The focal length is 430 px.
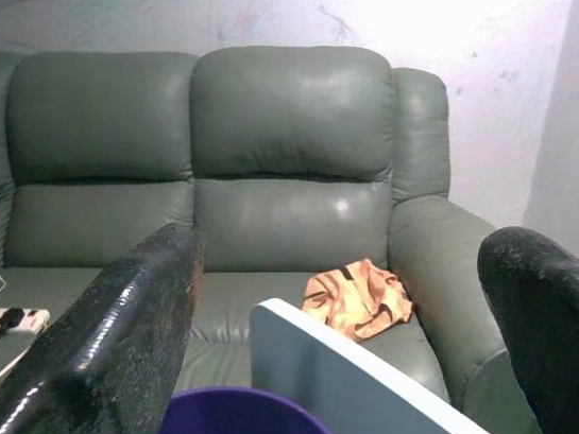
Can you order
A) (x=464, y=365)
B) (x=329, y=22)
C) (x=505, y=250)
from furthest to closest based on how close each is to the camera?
(x=329, y=22) > (x=464, y=365) > (x=505, y=250)

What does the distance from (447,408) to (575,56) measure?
1181mm

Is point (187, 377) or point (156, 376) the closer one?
point (156, 376)

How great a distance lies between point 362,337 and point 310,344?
1.114ft

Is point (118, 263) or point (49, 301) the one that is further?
point (49, 301)

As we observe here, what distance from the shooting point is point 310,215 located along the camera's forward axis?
108.4cm

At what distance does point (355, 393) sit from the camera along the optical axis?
0.464 meters

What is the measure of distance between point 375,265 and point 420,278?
21.0cm

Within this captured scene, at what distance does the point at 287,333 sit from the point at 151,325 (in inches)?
19.52

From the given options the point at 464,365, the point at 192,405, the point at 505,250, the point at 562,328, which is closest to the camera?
the point at 562,328

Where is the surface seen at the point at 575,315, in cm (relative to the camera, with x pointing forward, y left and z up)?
(6.5, -4.4, -1.5)

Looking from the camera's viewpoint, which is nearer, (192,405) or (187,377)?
(192,405)

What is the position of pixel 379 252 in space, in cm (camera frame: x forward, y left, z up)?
(108.3, -22.8, -8.9)

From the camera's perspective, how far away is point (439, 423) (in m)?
0.384

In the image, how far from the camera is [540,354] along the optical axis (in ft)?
0.246

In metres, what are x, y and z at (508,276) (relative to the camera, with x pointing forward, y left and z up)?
(0.084, -0.044, -0.012)

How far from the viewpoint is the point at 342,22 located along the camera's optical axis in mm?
1274

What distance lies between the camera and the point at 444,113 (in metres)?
1.162

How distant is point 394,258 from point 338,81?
463 mm

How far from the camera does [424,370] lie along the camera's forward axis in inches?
28.21

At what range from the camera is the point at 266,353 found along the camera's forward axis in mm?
588

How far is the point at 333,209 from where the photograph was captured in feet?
3.568

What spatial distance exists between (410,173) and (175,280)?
1.102 metres
